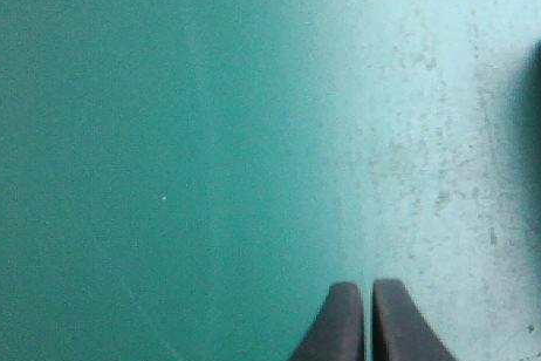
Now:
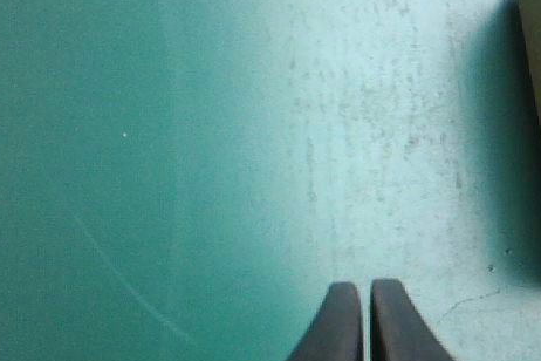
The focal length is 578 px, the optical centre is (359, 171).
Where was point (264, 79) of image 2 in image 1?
[293, 140]
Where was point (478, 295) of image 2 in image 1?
[517, 358]
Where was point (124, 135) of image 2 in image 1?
[162, 200]
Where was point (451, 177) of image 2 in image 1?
[485, 233]
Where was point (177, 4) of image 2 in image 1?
[211, 72]
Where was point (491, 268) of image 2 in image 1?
[531, 330]
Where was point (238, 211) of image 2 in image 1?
[268, 272]
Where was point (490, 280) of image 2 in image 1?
[530, 342]
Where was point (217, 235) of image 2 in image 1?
[248, 296]
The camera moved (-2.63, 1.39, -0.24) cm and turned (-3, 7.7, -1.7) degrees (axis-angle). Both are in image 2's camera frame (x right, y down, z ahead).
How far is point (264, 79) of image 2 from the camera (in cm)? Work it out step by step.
Match in image 1: (293, 140)
Lens distortion: small
With the camera's turn undone = (293, 140) rotated by (3, -7.7, 1.7) degrees = (214, 105)
Parallax in x = 214 - 264 = -50 px
Pixels from centre = 214 - 359 = -145 px
Depth = (focal length · move right - pixels from centre · move ahead) / parallax = (578 · (-2.63) - (-145) · (-0.24)) / (-50) = (-1520.14 - 34.8) / (-50) = -1554.94 / (-50) = 31.1 cm
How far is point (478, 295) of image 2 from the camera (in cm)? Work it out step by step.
Match in image 1: (517, 358)
Lens distortion: small
With the camera's turn undone = (517, 358) rotated by (3, -7.7, 1.7) degrees = (429, 324)
Parallax in x = 429 - 478 = -49 px
Pixels from centre = 429 - 359 = 70 px
Depth = (focal length · move right - pixels from centre · move ahead) / parallax = (578 · (-2.63) - 70 · (-0.24)) / (-49) = (-1520.14 - (-16.8)) / (-49) = -1503.34 / (-49) = 30.7 cm
